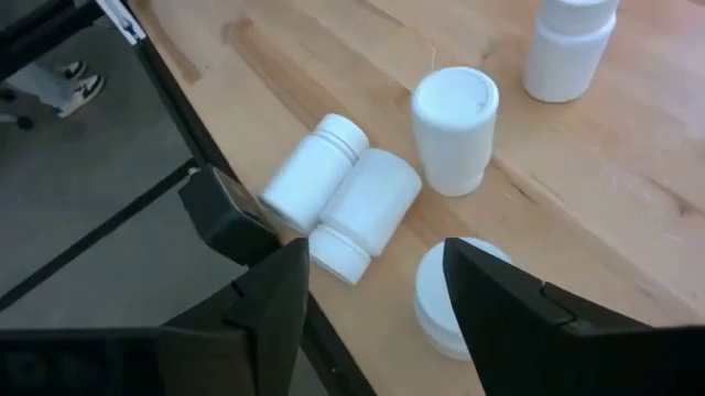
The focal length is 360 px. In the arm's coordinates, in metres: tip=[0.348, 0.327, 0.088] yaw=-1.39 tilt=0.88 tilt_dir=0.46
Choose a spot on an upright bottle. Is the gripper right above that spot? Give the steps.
Upright bottle: pixel (433, 290)
Spot straight below the gripper: (416, 300)
Gap right in the picture ≈ 0.009 m
Gap up in the picture ≈ 0.002 m
Picture right, in the arm's axes = (cos(yaw), sin(yaw)) = (cos(-1.39), sin(-1.39)) = (0.180, -0.984)
Picture up, in the arm's axes = (-sin(yaw), cos(yaw)) = (0.984, 0.180)
Move = gap right · picture right + gap up · picture up = 0.009 · (0.180, -0.984) + 0.002 · (0.984, 0.180) = (0.004, -0.008) m
Target = tip + move = (0.348, 0.327) + (0.004, -0.008) = (0.352, 0.319) m
Distance to move = √(0.004² + (-0.008)²) = 0.009 m
Lined up (within 0.02 m)? 0.009 < 0.02, so yes
